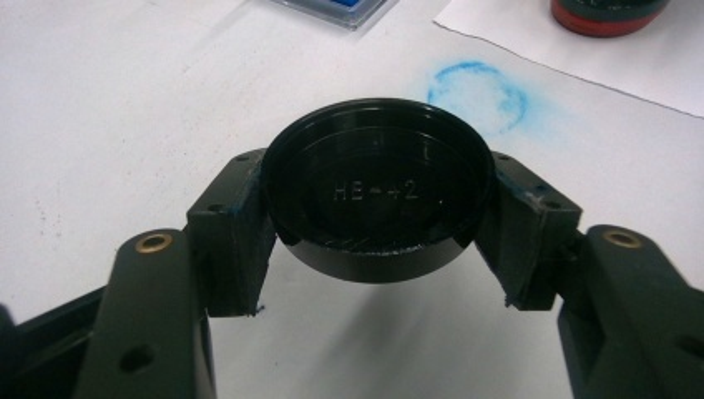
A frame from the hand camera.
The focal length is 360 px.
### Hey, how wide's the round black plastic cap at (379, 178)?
0.057 metres, roughly.

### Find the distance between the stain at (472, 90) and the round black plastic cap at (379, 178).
0.098 metres or so.

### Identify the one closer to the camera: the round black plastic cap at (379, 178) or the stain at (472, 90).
the round black plastic cap

